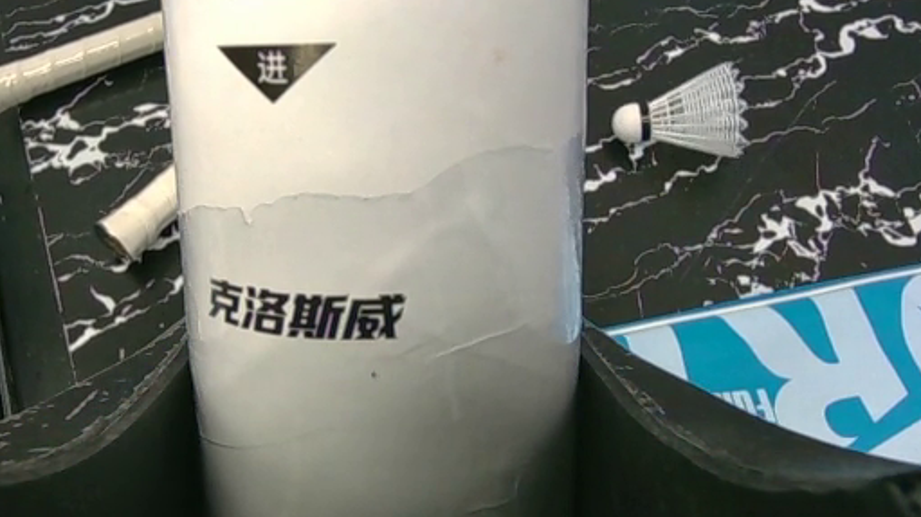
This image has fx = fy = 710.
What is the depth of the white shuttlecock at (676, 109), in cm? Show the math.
True size: about 8.7 cm
Opposite edges: (617, 109), (743, 109)
Apparent size = 743 - 617 = 126 px
Distance = focal length * true size / apparent size = 710 * 8.7 / 126 = 49.0 cm
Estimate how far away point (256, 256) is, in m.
0.081
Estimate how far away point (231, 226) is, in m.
0.082
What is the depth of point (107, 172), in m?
0.466
